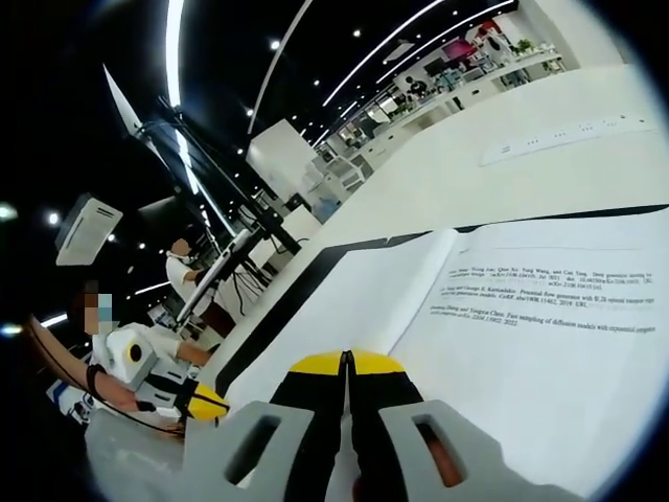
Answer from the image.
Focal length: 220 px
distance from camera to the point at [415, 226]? 0.8 ft.
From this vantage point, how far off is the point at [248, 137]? 13.0 ft.
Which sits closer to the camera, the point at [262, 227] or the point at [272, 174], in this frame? The point at [262, 227].
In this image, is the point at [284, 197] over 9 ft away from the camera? Yes.
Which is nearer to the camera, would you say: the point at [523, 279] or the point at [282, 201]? The point at [523, 279].
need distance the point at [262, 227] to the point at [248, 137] 15.0 ft.
